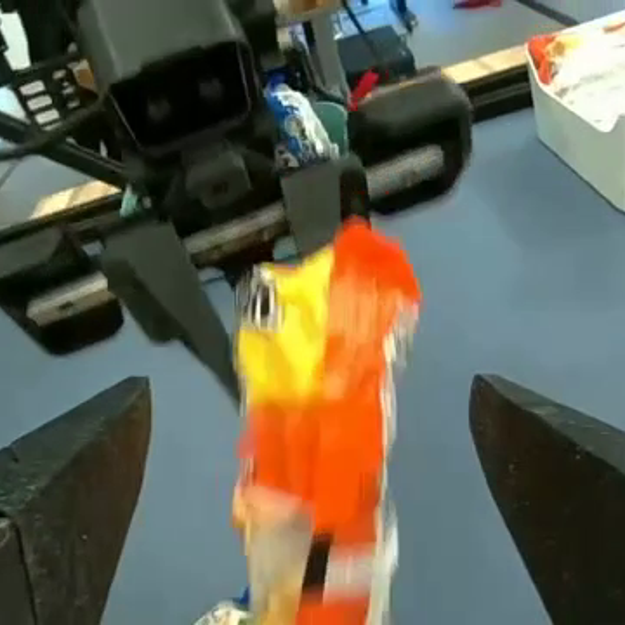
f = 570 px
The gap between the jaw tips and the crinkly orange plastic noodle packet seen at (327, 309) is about 21 mm.
